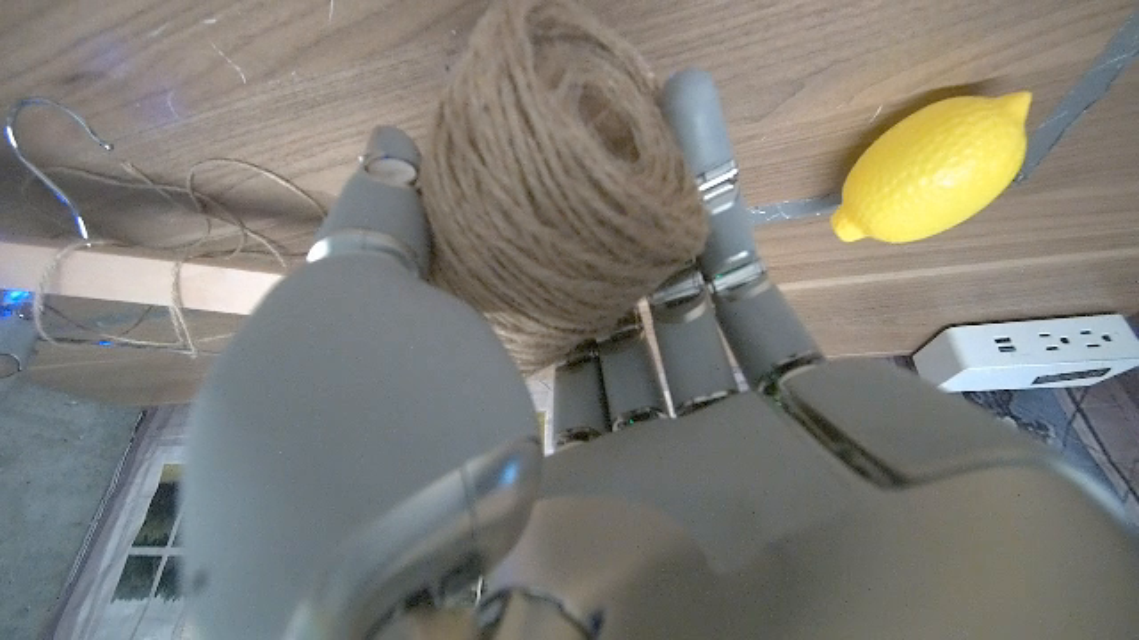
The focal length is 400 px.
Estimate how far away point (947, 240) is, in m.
0.31
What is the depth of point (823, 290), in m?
0.37
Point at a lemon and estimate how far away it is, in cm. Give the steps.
Pixel: (935, 169)
Opposite edges: (908, 118), (964, 219)
Size in the image = √((964 − 908)² + (219 − 118)²) = 115 px
True size ≈ 5.7 cm
Depth = focal length × true size / size in the image = 400 × 5.7 / 115 = 19.8 cm
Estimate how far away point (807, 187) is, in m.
0.27
